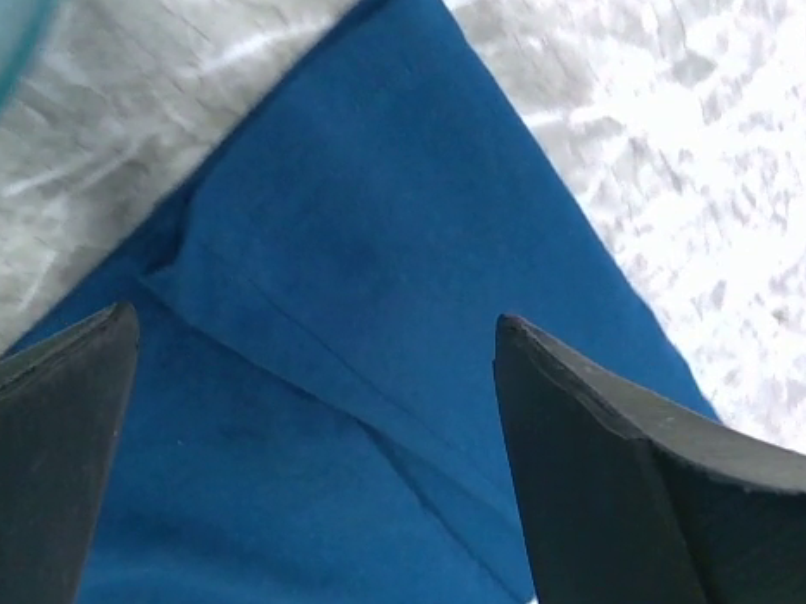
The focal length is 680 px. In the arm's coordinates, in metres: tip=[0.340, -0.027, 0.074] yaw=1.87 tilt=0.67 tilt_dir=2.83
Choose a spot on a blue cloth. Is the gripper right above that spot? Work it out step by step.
Blue cloth: pixel (311, 499)
Where the gripper would land: (240, 243)
Offset right in the picture ≈ 0.022 m
Offset up in the picture ≈ -0.102 m
Picture right, in the arm's axes = (cos(yaw), sin(yaw)) = (cos(1.87), sin(1.87)) = (-0.295, 0.956)
Picture up, in the arm's axes = (-sin(yaw), cos(yaw)) = (-0.956, -0.295)
Move = offset right * picture right + offset up * picture up = 0.022 * (-0.295, 0.956) + (-0.102) * (-0.956, -0.295) = (0.091, 0.051) m
New position = tip + move = (0.340, -0.027) + (0.091, 0.051) = (0.431, 0.024) m
Length of the move = sqrt(0.091^2 + 0.051^2) = 0.104 m
Lined up (within 0.02 m)? 0.104 >= 0.02, so no
